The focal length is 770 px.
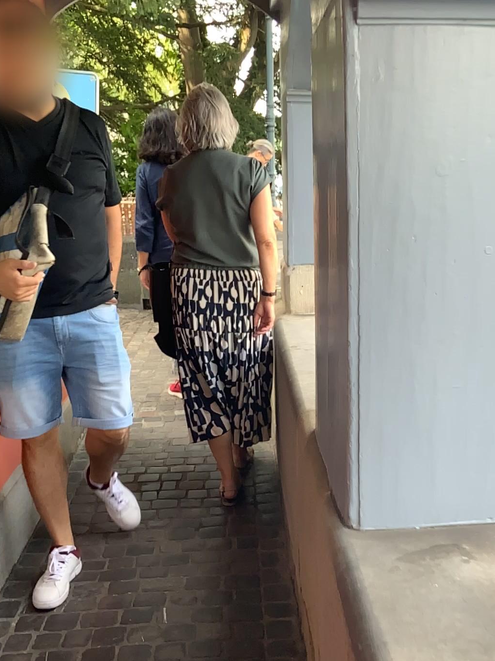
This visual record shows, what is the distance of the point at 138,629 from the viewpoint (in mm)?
2327

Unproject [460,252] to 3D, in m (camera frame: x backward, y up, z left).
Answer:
(-1.33, 0.14, -0.37)

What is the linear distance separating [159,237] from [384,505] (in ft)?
6.11

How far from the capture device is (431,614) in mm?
1147

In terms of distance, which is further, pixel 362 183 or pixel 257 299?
pixel 257 299

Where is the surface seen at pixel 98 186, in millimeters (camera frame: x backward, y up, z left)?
(-2462, 448, 466)

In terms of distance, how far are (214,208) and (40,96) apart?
81cm

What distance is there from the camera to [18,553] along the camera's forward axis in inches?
109

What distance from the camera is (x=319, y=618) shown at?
4.62 ft

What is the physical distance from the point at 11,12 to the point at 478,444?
188cm

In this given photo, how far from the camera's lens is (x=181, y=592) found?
99.4 inches

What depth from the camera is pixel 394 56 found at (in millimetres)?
1266

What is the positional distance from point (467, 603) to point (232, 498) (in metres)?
2.13

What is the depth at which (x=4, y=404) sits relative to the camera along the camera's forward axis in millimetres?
2479

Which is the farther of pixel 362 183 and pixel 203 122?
pixel 203 122

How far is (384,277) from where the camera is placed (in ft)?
4.40

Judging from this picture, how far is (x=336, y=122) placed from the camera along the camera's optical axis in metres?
1.31

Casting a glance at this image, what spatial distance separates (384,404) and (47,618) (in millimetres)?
1543

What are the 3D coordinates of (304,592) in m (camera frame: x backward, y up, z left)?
(-1.54, -0.53, -0.12)

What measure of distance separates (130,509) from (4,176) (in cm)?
135
